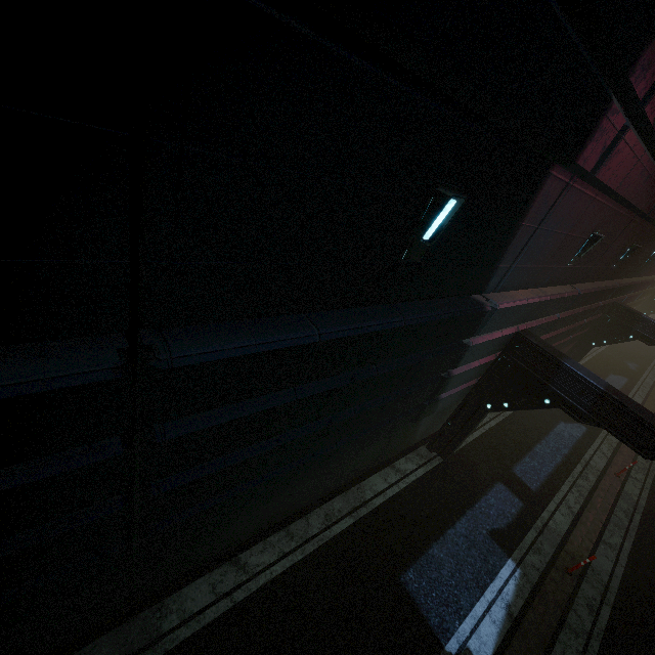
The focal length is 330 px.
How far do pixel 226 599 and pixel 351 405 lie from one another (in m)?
4.59

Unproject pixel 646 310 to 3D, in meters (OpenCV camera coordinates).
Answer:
(27.42, -1.45, 28.17)

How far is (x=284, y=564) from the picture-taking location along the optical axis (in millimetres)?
6895

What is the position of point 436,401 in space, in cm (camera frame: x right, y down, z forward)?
(270, 184, 811)

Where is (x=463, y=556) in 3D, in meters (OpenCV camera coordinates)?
(3.44, 5.81, 8.31)

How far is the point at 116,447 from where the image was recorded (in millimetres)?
2838

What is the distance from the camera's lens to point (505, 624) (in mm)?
7371

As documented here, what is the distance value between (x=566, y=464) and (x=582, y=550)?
3.68 meters

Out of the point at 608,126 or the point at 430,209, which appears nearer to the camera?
the point at 430,209

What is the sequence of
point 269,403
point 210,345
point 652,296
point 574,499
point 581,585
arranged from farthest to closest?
point 652,296 > point 574,499 > point 581,585 > point 269,403 > point 210,345

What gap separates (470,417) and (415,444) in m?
2.10

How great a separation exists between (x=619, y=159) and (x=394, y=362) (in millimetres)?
4842

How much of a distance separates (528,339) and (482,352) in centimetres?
145

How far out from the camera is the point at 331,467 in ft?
23.6

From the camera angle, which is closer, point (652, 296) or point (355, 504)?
point (355, 504)

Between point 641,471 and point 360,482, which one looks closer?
point 360,482

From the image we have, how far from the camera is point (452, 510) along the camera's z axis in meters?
9.31

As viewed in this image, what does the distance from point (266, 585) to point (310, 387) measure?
16.5 feet

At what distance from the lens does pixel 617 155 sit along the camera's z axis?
5.08 metres

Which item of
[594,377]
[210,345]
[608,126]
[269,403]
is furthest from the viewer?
[594,377]

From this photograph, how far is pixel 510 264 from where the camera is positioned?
5902 mm

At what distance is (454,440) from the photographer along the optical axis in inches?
405

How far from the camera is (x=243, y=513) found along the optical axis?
591cm
